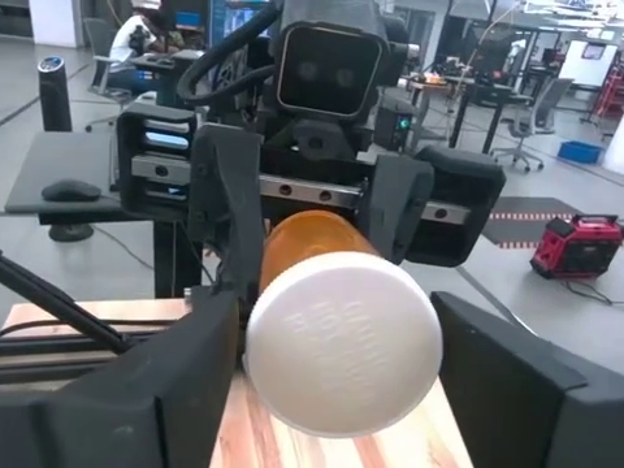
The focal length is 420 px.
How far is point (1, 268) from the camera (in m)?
0.480
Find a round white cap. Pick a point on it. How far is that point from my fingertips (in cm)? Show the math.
Where the fingertips would meet: pixel (324, 307), depth ≈ 10.9 cm
Round white cap: pixel (343, 342), depth ≈ 9.4 cm
Ahead = object depth - fingertip depth = 9.4 - 10.9 = -1.5 cm
Right of the fingertips ≈ 0.3 cm
Down from the fingertips ≈ 0.6 cm
Distance = √(ahead² + right² + down²) = √((-1.5)² + 0.3² + 0.6²) = 1.6 cm
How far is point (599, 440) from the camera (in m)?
0.052
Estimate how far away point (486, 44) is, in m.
3.696
